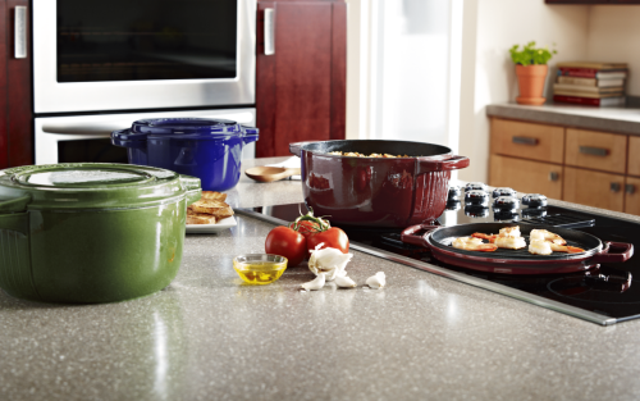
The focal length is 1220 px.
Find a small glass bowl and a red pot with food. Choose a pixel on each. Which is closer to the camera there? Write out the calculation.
Small glass bowl: pixel (260, 268), depth ≈ 178.2 cm
Red pot with food: pixel (376, 181), depth ≈ 208.3 cm
Depths: 178.2 < 208.3
Closer: small glass bowl
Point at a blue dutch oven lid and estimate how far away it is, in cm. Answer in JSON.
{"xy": [182, 130], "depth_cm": 244.3}
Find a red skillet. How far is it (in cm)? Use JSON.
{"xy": [517, 256], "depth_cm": 179.7}
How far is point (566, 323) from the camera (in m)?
1.623
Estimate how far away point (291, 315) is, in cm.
165.7
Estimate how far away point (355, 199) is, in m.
2.096
